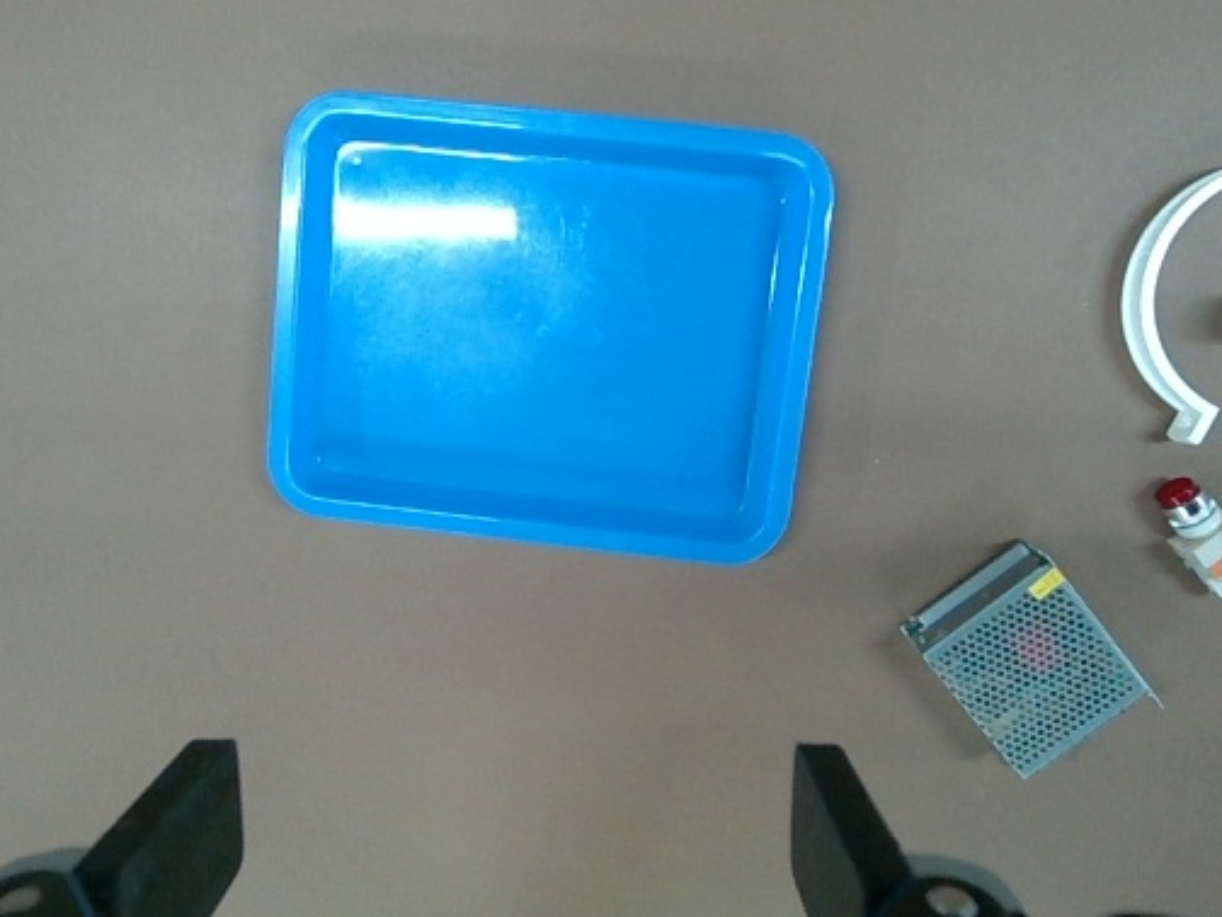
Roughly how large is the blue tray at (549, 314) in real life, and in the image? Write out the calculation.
True span ≈ 33.3 cm
Edge pixels: (276, 295), (811, 355)
Span in the image = √((811 − 276)² + (355 − 295)²) = 538 px
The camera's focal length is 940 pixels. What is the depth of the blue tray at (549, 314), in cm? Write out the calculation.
Distance from the camera = focal length × true span ÷ span in the image = 940 × 33.3 ÷ 538 = 58.2 cm
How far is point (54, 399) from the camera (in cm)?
62.9
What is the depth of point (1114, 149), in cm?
57.5
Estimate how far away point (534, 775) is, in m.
0.654
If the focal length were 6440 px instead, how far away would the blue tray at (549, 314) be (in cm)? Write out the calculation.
Distance from the camera = focal length × true span ÷ span in the image = 6440 × 33.3 ÷ 538 = 398.6 cm
